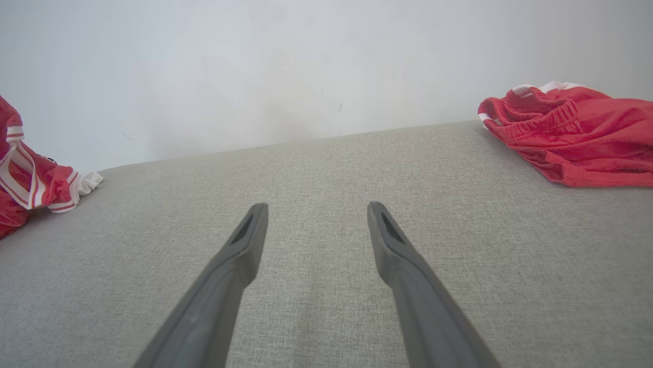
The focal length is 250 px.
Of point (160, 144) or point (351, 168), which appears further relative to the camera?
point (160, 144)

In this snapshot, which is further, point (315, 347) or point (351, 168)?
point (351, 168)

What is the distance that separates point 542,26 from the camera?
374 mm

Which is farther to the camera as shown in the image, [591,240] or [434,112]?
[434,112]

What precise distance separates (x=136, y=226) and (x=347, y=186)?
228 millimetres

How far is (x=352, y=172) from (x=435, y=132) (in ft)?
0.462

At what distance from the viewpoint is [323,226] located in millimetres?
206

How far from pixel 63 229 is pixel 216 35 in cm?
40.5

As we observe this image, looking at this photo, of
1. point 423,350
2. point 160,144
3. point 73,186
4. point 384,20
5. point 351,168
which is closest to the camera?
point 423,350

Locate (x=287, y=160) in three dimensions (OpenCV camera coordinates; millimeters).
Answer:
(-52, -57, 326)

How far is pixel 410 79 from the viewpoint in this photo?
0.450 m

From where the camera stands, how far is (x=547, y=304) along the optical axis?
130 millimetres

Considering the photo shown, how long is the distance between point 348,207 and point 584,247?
0.162 m

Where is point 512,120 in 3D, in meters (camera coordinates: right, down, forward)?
(0.195, -0.087, 0.255)

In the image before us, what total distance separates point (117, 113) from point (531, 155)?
0.806m

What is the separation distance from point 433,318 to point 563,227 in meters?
0.169

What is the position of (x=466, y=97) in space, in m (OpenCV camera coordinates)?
(0.256, -0.195, 0.451)

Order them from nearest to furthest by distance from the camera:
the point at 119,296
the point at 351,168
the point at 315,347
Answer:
the point at 315,347 → the point at 119,296 → the point at 351,168

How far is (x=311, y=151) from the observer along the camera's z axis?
34.5cm

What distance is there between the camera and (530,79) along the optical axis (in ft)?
1.369

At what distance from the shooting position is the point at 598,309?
12.2cm

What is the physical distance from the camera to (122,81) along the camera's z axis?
1.761 ft

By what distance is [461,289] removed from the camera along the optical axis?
0.146m
